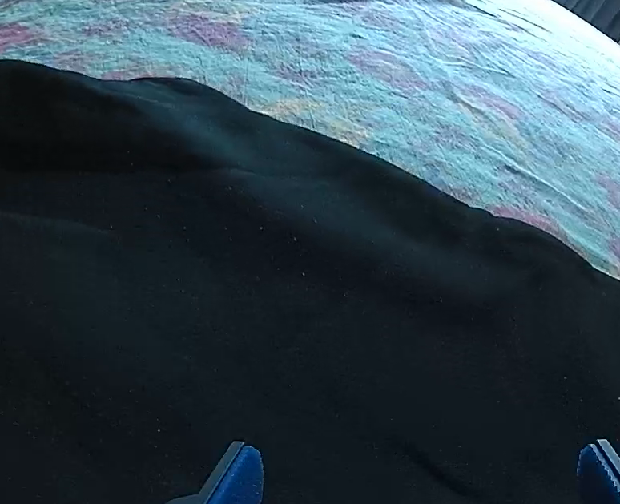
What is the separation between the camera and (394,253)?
212 mm

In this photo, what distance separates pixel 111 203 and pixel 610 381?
0.785ft

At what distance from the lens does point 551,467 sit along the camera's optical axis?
164mm

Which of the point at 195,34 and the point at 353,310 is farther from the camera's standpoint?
the point at 195,34

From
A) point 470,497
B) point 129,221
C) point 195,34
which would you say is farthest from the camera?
point 195,34

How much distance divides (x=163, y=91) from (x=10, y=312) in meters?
0.136

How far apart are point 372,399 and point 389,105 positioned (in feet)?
0.782

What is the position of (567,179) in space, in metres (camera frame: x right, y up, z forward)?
(0.211, 0.067, 0.372)

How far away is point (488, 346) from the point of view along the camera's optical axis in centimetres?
19.7

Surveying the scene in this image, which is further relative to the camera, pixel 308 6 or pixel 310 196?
pixel 308 6

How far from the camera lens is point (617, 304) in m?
0.243

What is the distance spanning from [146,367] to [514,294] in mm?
166

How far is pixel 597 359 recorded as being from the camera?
21.1 centimetres

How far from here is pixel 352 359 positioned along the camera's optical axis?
172 mm

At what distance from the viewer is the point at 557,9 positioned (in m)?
1.207

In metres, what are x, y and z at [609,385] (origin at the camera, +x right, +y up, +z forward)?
(0.144, -0.063, 0.203)

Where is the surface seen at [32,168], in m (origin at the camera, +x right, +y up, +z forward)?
(-0.116, 0.037, 0.179)

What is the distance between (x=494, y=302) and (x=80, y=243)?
0.576ft

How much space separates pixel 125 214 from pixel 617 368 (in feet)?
0.784

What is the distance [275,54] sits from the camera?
34.3 cm

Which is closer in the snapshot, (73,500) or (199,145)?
(73,500)

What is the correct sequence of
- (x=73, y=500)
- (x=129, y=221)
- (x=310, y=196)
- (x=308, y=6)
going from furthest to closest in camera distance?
1. (x=308, y=6)
2. (x=310, y=196)
3. (x=129, y=221)
4. (x=73, y=500)

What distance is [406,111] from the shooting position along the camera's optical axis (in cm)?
34.2
